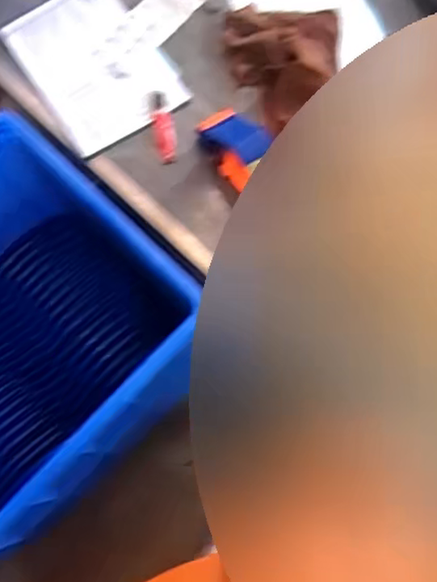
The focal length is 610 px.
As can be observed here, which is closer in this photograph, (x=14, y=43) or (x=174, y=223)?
(x=174, y=223)

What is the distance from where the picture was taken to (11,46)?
1080 mm

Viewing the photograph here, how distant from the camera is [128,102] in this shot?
1.058 m

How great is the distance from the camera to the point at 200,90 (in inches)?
41.53

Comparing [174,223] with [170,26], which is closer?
[174,223]

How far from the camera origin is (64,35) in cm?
110.3

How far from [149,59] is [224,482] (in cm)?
80.3

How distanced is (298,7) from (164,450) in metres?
0.878

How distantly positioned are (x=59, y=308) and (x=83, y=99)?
367 mm

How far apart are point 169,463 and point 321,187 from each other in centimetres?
67.0

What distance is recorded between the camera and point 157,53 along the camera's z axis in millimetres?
1092

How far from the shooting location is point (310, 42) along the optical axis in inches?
42.42

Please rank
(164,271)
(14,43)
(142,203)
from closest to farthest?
(164,271), (142,203), (14,43)

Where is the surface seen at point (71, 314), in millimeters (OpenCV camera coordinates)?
(-249, 42, 1004)

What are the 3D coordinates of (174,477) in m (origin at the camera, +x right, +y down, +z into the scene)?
(-0.090, 0.382, 1.205)

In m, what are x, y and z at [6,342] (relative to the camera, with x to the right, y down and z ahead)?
(-0.361, 0.090, 1.000)

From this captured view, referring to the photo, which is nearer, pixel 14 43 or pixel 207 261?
pixel 207 261

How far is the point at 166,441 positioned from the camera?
49.52 inches

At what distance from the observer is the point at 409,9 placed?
3.967 ft

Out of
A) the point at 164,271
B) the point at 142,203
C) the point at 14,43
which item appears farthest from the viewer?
the point at 14,43

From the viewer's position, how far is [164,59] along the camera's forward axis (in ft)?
3.566

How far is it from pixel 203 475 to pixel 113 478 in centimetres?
18.7

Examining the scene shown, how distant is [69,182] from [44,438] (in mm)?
419
